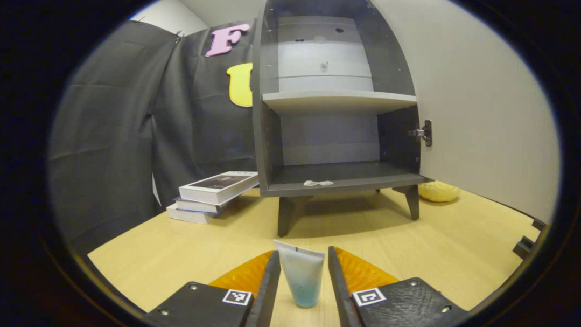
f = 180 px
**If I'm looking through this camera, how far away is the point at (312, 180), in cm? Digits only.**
39.1

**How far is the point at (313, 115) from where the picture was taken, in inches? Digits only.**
22.4

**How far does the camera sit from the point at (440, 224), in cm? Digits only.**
30.8

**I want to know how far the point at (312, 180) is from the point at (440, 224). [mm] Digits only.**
399

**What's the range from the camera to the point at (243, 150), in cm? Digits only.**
89.4

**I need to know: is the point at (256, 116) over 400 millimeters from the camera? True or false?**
False

